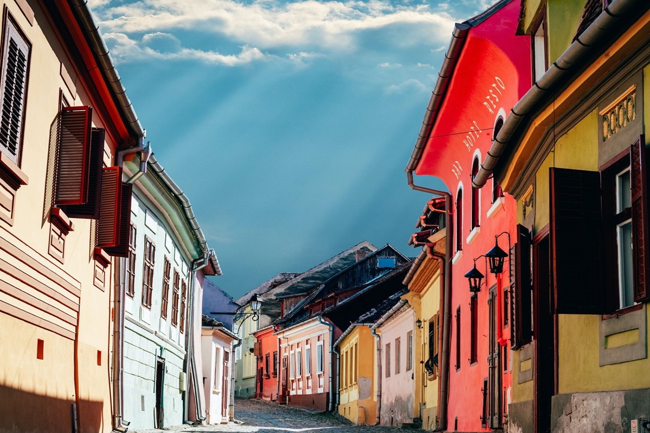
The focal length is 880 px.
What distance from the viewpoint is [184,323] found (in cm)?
2359

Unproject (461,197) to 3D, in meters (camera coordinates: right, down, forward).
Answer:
(2.78, -0.39, 17.88)

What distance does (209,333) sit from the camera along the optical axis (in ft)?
95.9

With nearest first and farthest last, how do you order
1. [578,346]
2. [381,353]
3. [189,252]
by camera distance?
[578,346]
[189,252]
[381,353]

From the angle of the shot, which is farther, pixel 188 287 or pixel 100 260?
pixel 188 287

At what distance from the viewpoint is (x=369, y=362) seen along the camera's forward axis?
105ft

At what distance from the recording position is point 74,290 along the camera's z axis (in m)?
11.0

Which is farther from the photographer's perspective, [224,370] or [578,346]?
[224,370]

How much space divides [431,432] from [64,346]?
419 inches

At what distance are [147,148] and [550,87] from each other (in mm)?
7167

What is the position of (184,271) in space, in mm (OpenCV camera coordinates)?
(-3745, 1485, 23453)

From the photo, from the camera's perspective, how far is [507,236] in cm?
1241

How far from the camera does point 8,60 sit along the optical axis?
791 centimetres

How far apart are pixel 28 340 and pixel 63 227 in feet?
5.49

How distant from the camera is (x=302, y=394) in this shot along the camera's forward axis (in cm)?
4419

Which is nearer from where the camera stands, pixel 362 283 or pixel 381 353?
pixel 381 353

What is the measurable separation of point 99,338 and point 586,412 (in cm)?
764

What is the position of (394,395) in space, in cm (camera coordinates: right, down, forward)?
(207, 537, 2623)

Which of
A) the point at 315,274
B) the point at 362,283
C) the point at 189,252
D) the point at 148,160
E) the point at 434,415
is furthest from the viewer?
the point at 315,274

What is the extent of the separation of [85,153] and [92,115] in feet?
6.30

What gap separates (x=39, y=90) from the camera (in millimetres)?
8953

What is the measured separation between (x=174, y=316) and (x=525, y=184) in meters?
13.2

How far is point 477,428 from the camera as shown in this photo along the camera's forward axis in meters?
14.6
